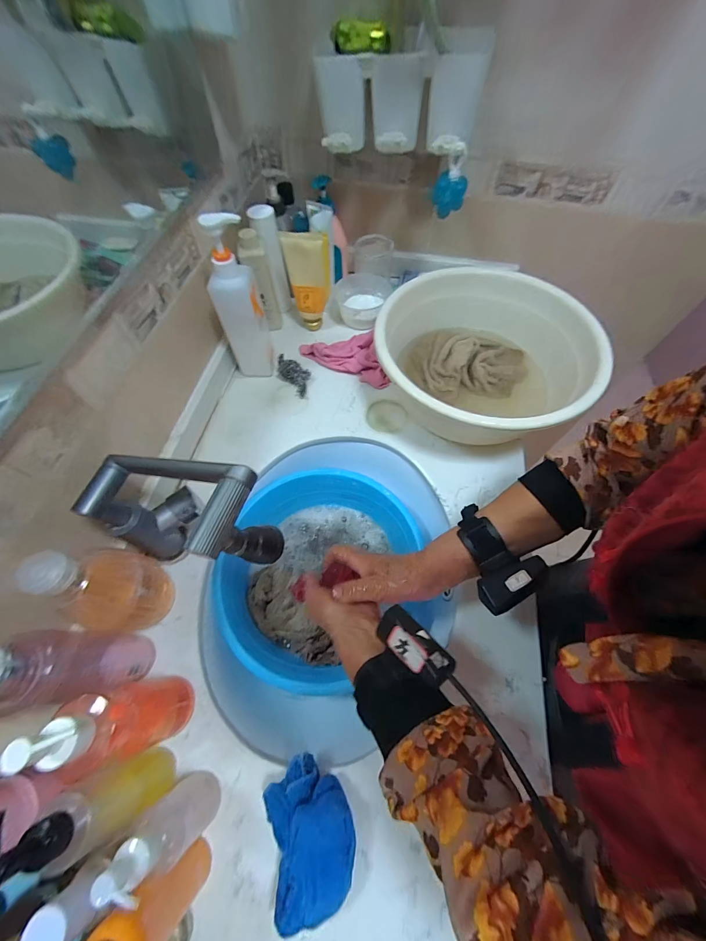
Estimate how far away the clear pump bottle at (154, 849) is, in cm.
28.7
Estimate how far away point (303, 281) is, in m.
0.60
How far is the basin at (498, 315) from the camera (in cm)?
54.6
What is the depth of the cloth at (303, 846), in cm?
31.7
